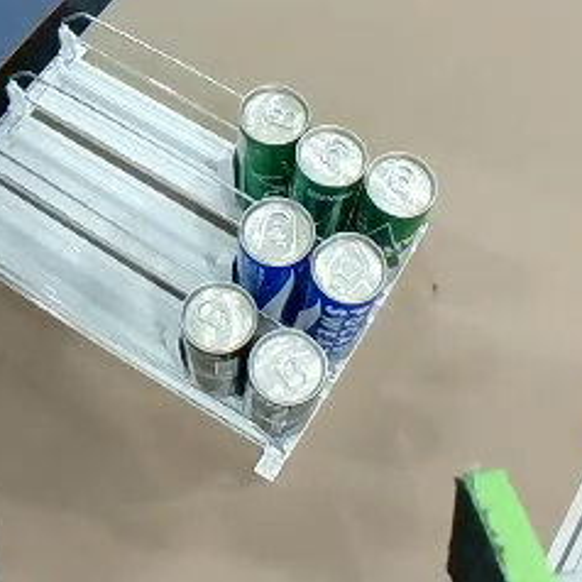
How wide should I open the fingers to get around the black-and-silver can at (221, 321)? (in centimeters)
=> ~4.7 cm
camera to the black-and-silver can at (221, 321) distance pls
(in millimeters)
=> ~582 mm
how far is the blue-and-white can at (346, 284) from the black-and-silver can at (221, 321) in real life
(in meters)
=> ~0.086 m
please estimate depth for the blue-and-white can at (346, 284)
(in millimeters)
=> ~575 mm
